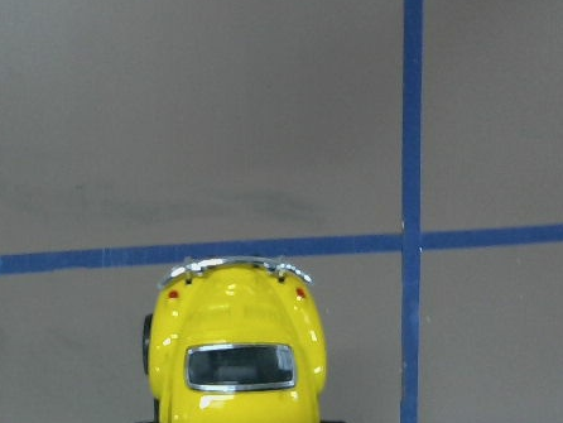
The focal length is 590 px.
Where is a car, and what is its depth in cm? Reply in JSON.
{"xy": [234, 336], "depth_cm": 14.2}
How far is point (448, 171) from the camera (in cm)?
30.9
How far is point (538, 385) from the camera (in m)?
0.333
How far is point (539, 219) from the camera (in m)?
0.319
